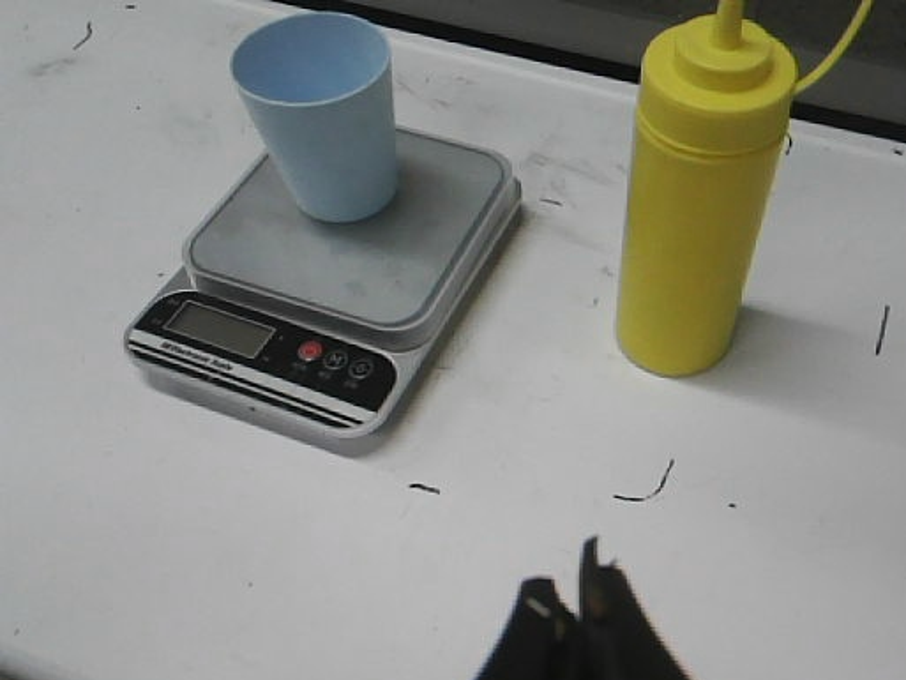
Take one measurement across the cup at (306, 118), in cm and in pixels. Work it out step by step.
Actual size ≈ 6.5 cm
Endpoints: (252, 122), (392, 113)
Size in pixels = √((392 - 252)² + (122 - 113)²) = 140 px
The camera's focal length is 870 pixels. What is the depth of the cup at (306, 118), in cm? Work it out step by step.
Depth = focal length × actual size / size in pixels = 870 × 6.5 / 140 = 40.4 cm
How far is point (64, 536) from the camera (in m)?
0.402
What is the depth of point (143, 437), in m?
0.435
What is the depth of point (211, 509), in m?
0.411
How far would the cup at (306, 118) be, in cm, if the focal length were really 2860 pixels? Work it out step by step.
Depth = focal length × actual size / size in pixels = 2860 × 6.5 / 140 = 132.8 cm
